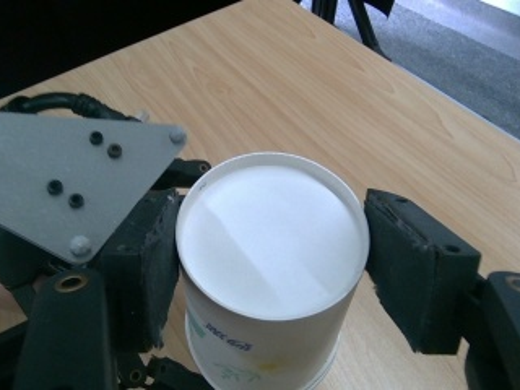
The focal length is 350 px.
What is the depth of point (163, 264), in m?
0.084
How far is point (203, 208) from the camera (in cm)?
9.7
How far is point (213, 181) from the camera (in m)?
0.101
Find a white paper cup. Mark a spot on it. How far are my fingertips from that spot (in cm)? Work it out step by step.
Where the fingertips would meet: at (267, 221), depth ≈ 11.2 cm
White paper cup: at (272, 236), depth ≈ 9.2 cm
Ahead = object depth - fingertip depth = 9.2 - 11.2 = -2.0 cm
Right of the fingertips ≈ 0.0 cm
Down from the fingertips ≈ 0.2 cm
Distance = √(ahead² + right² + down²) = √((-2.0)² + 0.0² + 0.2²) = 2.0 cm
